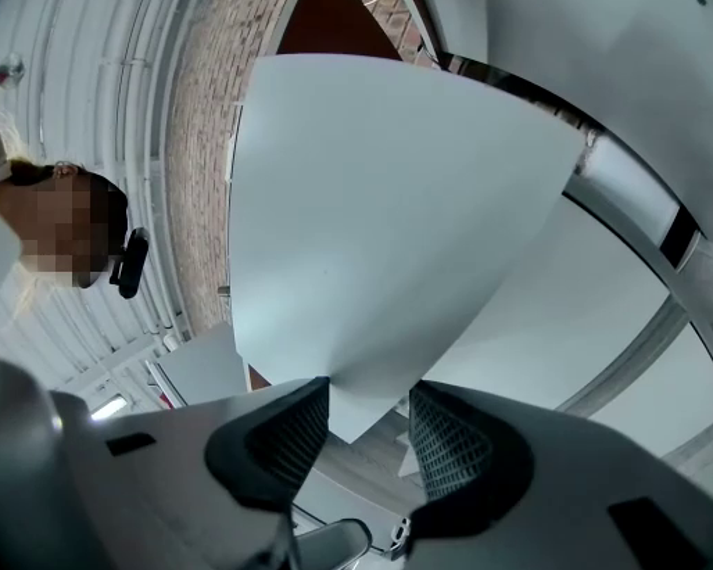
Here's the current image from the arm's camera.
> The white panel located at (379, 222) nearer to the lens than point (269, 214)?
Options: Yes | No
Yes
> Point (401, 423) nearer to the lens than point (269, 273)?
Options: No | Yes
No
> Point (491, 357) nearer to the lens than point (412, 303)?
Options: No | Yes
No
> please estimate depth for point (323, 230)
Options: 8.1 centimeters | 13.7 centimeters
8.1 centimeters
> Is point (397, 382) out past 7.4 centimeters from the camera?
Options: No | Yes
Yes
